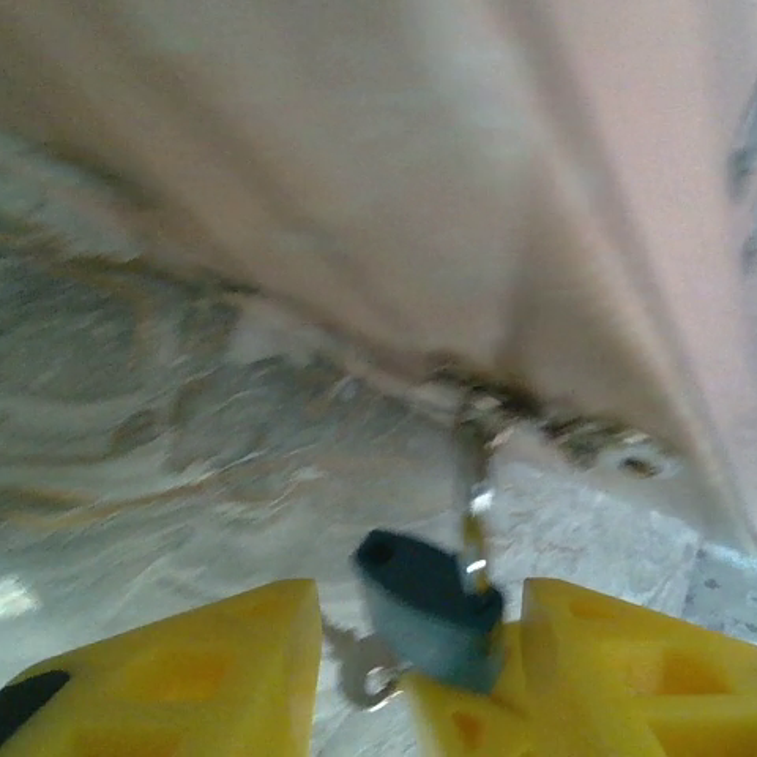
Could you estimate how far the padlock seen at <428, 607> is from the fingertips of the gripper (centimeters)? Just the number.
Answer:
0.2
